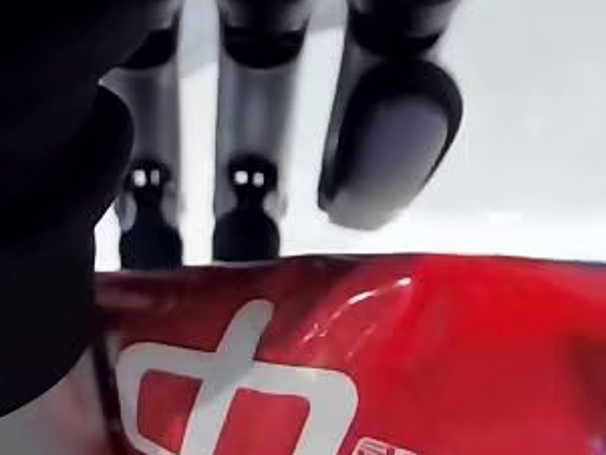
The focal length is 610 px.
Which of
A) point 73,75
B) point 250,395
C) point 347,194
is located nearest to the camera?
point 73,75

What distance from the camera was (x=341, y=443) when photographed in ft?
0.25

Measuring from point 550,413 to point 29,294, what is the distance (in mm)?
58

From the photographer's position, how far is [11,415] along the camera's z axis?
7.6cm

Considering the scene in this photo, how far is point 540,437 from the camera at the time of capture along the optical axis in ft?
0.21

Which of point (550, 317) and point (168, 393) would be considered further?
point (168, 393)

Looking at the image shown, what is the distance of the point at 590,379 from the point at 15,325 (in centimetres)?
6.3

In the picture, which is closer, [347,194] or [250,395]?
[250,395]

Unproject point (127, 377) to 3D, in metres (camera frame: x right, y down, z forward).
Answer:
(-0.029, 0.025, 0.097)

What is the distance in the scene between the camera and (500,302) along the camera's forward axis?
0.08 m

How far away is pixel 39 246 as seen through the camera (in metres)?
0.06

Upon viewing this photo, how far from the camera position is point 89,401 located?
0.09 m

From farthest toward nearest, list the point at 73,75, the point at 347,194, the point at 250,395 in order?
the point at 347,194 > the point at 250,395 > the point at 73,75

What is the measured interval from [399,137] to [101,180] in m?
0.06

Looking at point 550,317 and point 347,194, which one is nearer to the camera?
point 550,317

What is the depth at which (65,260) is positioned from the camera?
2.63 inches

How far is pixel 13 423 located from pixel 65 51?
5.2 centimetres

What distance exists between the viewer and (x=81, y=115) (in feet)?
0.20

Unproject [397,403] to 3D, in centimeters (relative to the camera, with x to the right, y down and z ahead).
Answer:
(1.1, 2.2, 7.5)

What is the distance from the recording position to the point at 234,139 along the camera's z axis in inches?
5.25

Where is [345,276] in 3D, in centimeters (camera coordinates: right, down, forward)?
(0.6, 0.7, 9.0)
